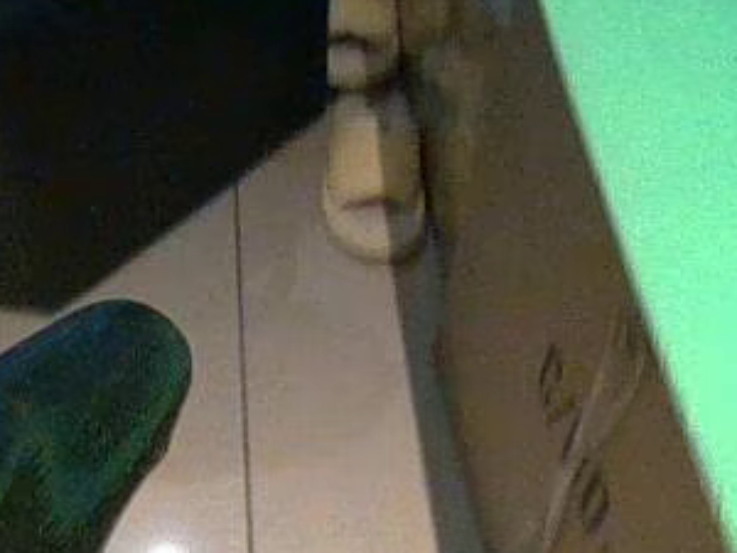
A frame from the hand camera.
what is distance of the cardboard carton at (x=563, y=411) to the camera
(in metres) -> 0.514 m
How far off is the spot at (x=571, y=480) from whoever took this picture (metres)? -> 0.509 m
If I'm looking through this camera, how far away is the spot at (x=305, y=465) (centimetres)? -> 82.3 cm
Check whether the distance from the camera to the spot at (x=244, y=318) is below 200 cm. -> yep
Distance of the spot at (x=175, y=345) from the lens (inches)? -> 4.2 in
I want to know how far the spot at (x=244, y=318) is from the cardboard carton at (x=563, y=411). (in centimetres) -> 44.4 cm
